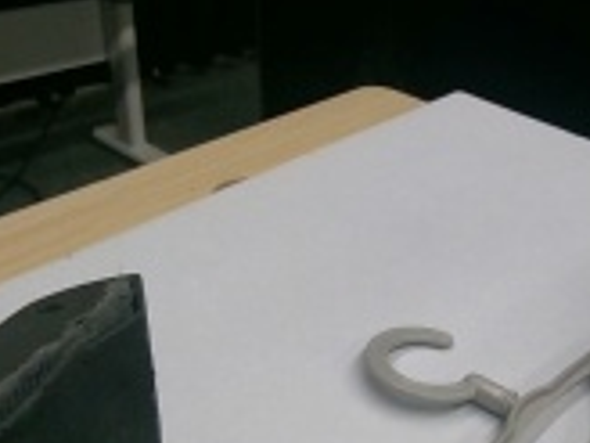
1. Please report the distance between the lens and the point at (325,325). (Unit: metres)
0.437
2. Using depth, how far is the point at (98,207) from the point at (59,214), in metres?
0.025
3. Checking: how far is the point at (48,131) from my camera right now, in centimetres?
229.0
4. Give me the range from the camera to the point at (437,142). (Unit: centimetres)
63.9
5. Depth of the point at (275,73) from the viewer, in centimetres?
187.1
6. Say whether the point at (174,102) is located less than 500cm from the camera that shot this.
yes
